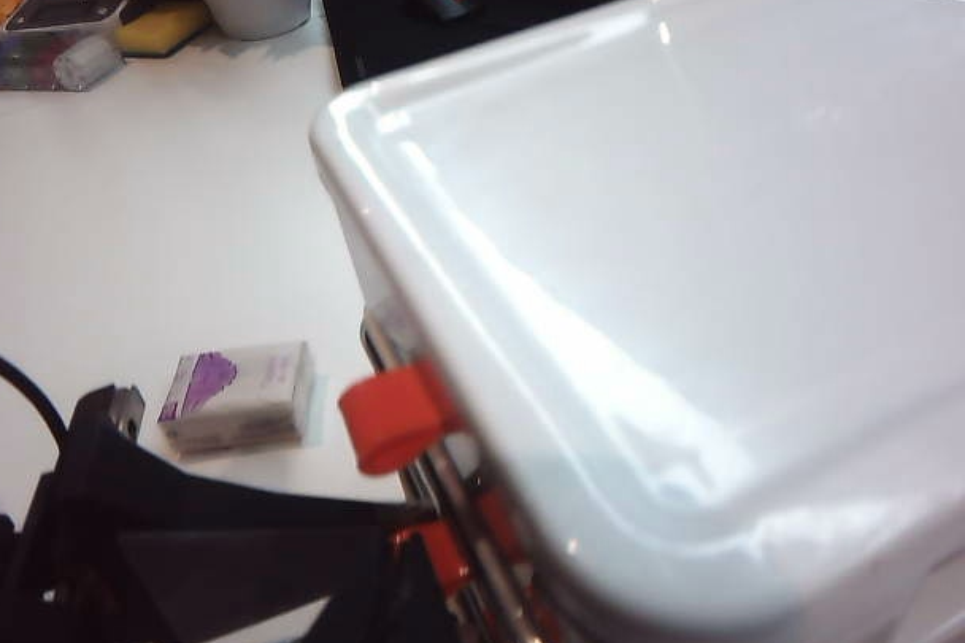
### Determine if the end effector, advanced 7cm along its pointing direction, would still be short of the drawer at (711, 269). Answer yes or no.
No.

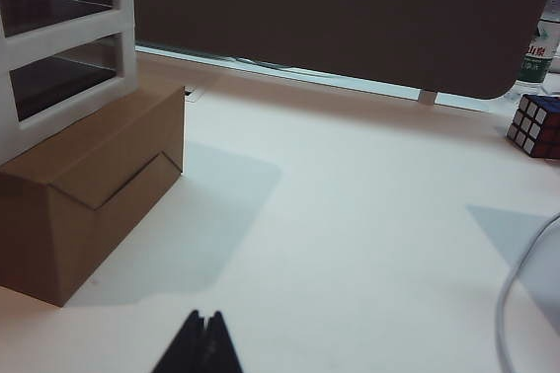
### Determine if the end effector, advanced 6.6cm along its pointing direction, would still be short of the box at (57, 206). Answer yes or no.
Yes.

